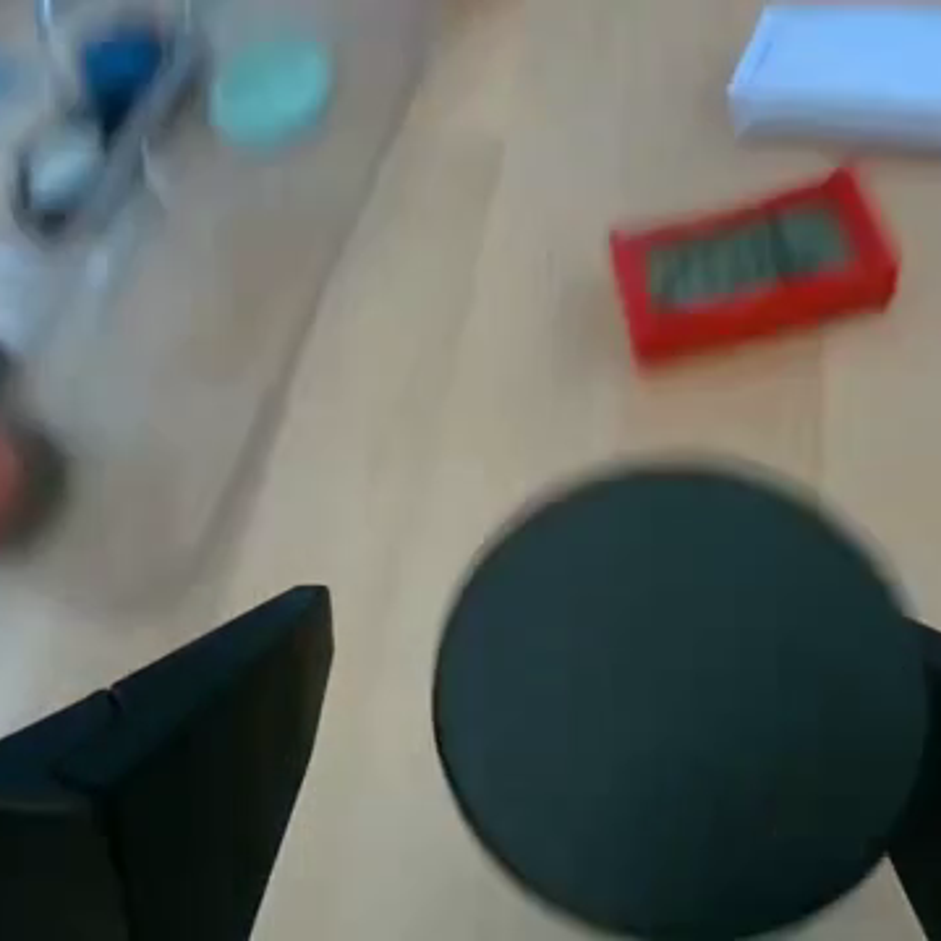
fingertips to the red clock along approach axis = 4.4 inches
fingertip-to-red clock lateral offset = right: 2.0 inches
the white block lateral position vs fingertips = right: 3.3 inches
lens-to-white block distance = 8.5 inches
